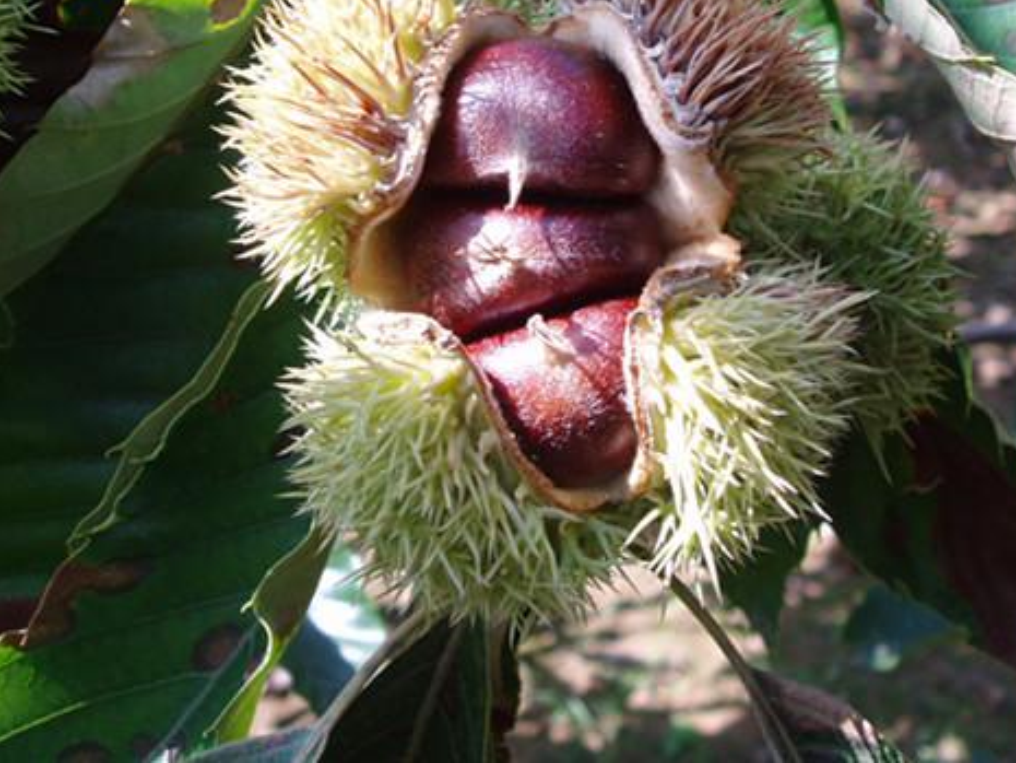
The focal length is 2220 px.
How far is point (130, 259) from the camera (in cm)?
29.6
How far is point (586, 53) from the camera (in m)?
0.250
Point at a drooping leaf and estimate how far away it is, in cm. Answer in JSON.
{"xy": [171, 40], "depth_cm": 26.1}
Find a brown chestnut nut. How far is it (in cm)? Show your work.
Location: (521, 259)
Opposite edges: (403, 267), (660, 248)
Size in the image = sqrt((660 - 403)**2 + (267 - 248)**2) = 258 px
Real size ~ 2.8 cm
Depth = focal length * real size / size in the image = 2220 * 2.8 / 258 = 24.1 cm
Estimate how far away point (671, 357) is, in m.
0.236
